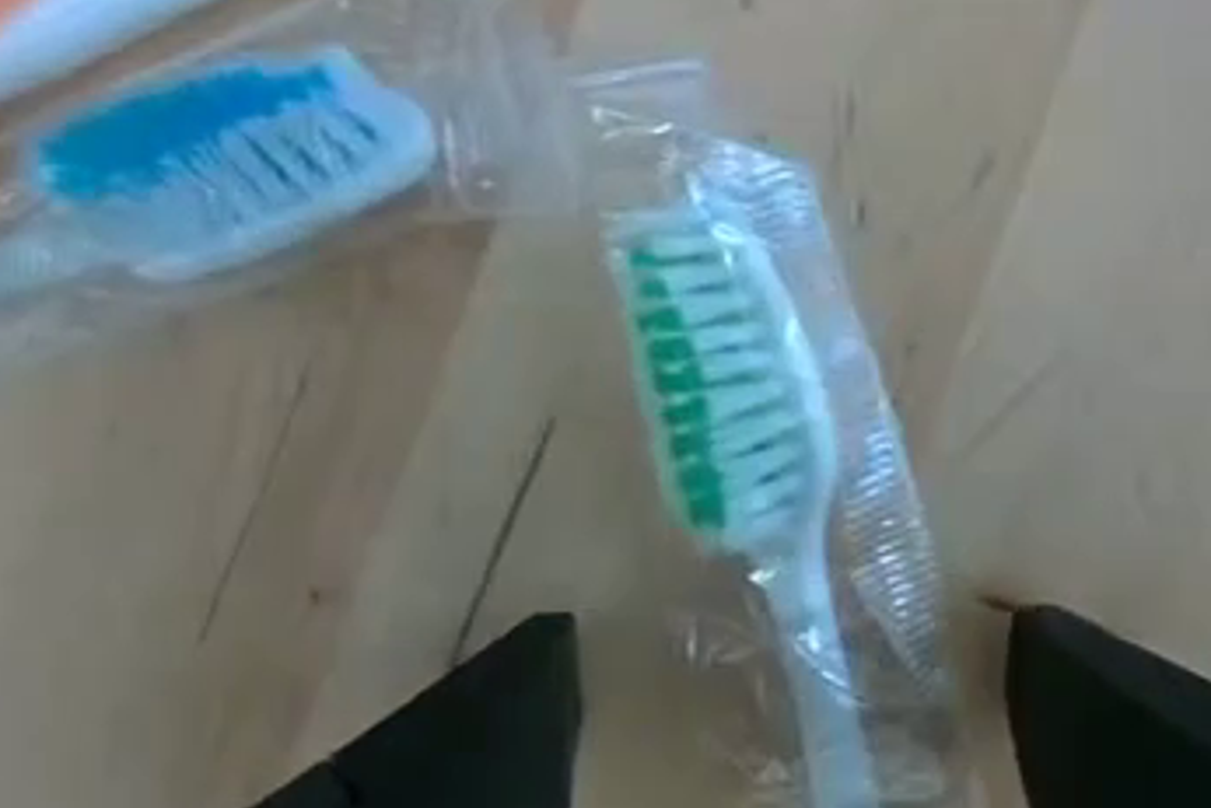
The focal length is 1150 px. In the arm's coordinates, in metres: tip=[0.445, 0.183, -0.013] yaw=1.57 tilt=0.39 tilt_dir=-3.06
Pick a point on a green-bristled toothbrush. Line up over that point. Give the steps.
Green-bristled toothbrush: at (820, 687)
Going straight down, the gripper lands at: (815, 668)
Gap right in the image ≈ -0.001 m
Gap up in the image ≈ 0.001 m
Image right, in the arm's axes = (cos(yaw), sin(yaw)) = (cos(1.57), sin(1.57)) = (0.001, 1.000)
Image up, in the arm's axes = (-sin(yaw), cos(yaw)) = (-1.000, 0.001)
Move = gap right · image right + gap up · image up = -0.001 · (0.001, 1.000) + 0.001 · (-1.000, 0.001) = (-0.001, -0.001) m
Target = tip + move = (0.445, 0.183) + (-0.001, -0.001) = (0.444, 0.182) m
Length of the move = √((-0.001)² + (-0.001)²) = 0.001 m
Lined up before the move (within 0.02 m)? 0.001 < 0.02, so yes
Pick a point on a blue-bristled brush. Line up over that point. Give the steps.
Blue-bristled brush: at (50, 190)
Going straight down, the gripper lands at: (815, 668)
Gap right in the image ≈ -0.064 m
Gap up in the image ≈ 0.041 m
Image right, in the arm's axes = (cos(yaw), sin(yaw)) = (cos(1.57), sin(1.57)) = (0.001, 1.000)
Image up, in the arm's axes = (-sin(yaw), cos(yaw)) = (-1.000, 0.001)
Move = gap right · image right + gap up · image up = -0.064 · (0.001, 1.000) + 0.041 · (-1.000, 0.001) = (-0.041, -0.064) m
Target = tip + move = (0.445, 0.183) + (-0.041, -0.064) = (0.404, 0.119) m
Length of the move = √((-0.041)² + (-0.064)²) = 0.076 m
Lined up before the move (within 0.02 m)? 0.076 ≥ 0.02, so no
